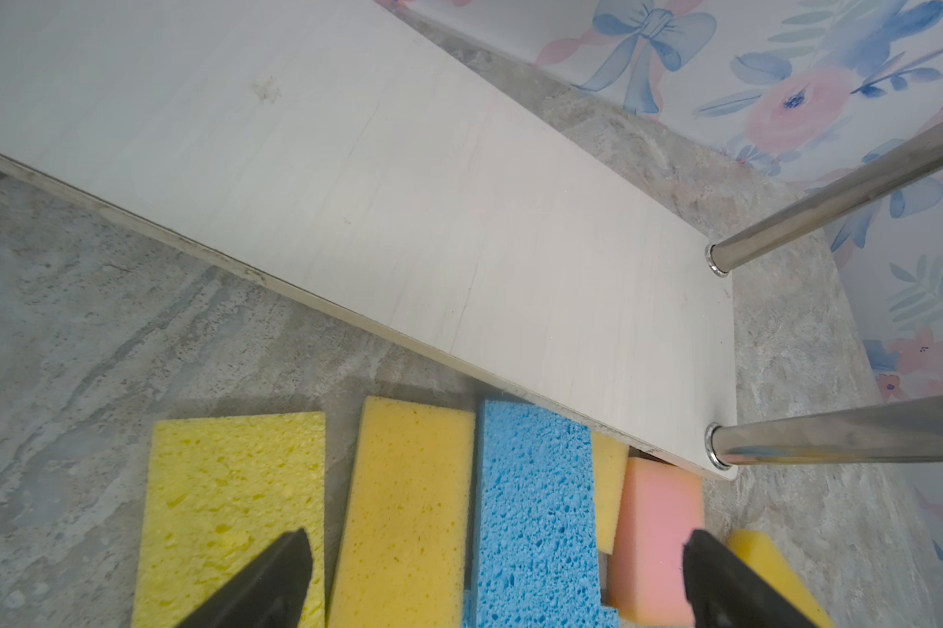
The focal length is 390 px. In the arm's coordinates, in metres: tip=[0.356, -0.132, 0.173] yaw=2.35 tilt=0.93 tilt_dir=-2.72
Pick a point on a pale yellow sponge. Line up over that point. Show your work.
Pale yellow sponge: pixel (402, 554)
Where the gripper would land: (381, 523)
Offset right in the picture ≈ 0.013 m
Offset up in the picture ≈ -0.014 m
Picture right, in the arm's axes = (cos(yaw), sin(yaw)) = (cos(2.35), sin(2.35)) = (-0.703, 0.711)
Picture up, in the arm's axes = (-sin(yaw), cos(yaw)) = (-0.711, -0.703)
Move = offset right * picture right + offset up * picture up = 0.013 * (-0.703, 0.711) + (-0.014) * (-0.711, -0.703) = (0.001, 0.019) m
New position = tip + move = (0.356, -0.132) + (0.001, 0.019) = (0.357, -0.113) m
Distance to move = sqrt(0.001^2 + 0.019^2) = 0.019 m
Lined up before moving (within 0.02 m)? 0.019 < 0.02, so yes
